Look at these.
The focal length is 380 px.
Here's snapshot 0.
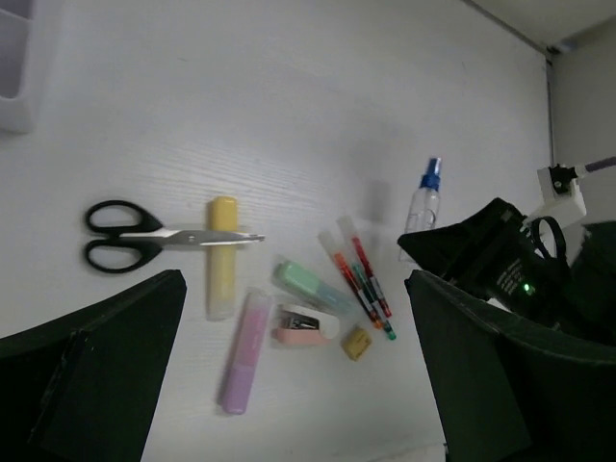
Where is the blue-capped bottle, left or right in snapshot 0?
right
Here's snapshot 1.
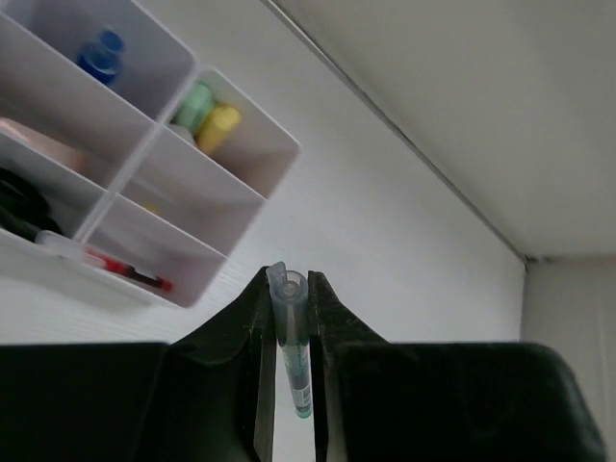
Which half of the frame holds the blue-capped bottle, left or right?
left
